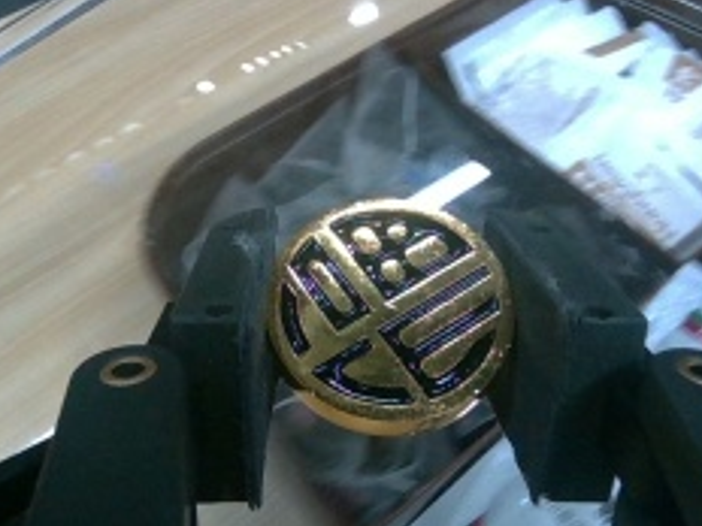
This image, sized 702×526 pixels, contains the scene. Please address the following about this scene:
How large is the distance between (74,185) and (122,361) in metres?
0.244

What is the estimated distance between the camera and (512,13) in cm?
27.5

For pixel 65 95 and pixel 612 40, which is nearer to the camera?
pixel 612 40

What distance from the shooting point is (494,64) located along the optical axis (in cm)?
27.5

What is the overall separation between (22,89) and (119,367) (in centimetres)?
31.3

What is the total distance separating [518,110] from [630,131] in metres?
0.042

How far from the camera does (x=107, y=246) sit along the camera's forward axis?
0.272 m

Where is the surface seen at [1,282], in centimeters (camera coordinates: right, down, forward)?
(-14.4, 0.8, 26.3)

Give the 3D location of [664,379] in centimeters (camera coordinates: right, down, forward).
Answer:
(3.3, 1.2, 7.2)

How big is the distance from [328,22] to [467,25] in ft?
0.362

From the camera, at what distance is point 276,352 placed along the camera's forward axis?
92mm

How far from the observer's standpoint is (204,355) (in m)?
0.075

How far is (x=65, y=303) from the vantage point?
256mm

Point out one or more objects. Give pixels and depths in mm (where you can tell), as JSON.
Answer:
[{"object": "gold-and-black knob", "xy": [391, 321], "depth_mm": 92}, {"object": "clear lid", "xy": [52, 137]}]

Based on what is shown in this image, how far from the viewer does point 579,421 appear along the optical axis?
80mm

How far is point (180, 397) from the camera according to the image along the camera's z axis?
0.223ft

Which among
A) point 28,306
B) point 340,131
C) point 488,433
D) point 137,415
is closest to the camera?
point 137,415

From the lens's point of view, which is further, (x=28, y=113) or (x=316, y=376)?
(x=28, y=113)
